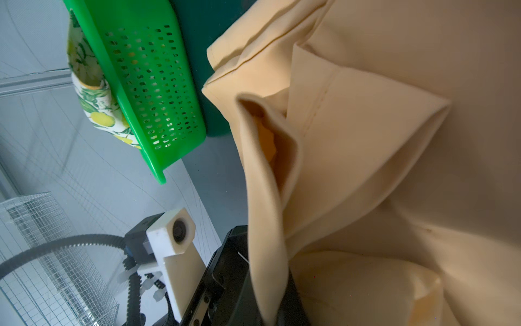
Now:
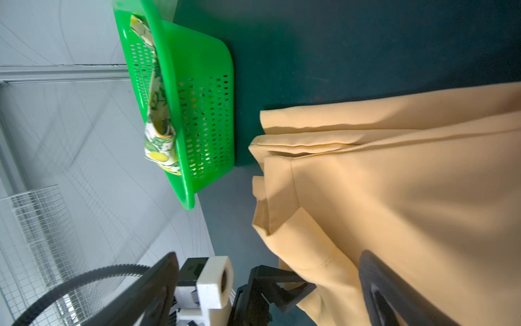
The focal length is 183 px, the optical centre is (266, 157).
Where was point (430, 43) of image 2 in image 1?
out of view
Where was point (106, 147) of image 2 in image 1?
[94, 150]
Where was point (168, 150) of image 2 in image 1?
[107, 108]
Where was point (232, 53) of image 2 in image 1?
[173, 2]
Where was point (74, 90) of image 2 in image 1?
[51, 97]
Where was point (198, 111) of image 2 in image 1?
[142, 68]
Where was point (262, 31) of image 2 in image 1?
out of view
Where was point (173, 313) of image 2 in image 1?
[134, 275]
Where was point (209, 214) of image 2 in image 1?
[206, 201]
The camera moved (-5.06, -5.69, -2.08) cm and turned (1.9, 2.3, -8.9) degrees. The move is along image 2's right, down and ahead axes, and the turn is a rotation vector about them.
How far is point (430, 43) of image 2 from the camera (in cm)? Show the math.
In image 1: out of view, so can't triangulate
Estimated depth ≈ 9.7 cm
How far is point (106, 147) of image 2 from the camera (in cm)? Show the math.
In image 1: (94, 150)
Lens distortion: small
With the camera's turn undone = (94, 150) rotated by (-1.9, -2.3, 8.9) degrees = (83, 128)
Disparity in x = 83 - 106 = -23 px
Pixels from centre = 83 - 266 = -183 px
Depth = (focal length × move right - pixels from centre × move ahead) / disparity = (183 × (-5.06) - (-183) × (-2.08)) / (-23) = (-925.98 - 380.64) / (-23) = -1306.62 / (-23) = 56.8 cm
